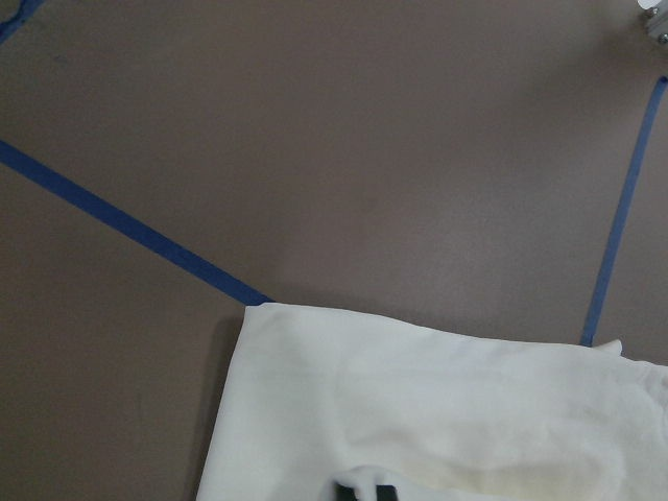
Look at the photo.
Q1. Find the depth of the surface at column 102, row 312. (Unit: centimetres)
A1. approximately 24.3 cm

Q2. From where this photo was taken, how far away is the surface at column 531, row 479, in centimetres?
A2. approximately 27.4 cm

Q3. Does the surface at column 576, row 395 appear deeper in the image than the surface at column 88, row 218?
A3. yes

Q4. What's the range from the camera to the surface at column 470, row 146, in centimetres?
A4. approximately 33.8 cm

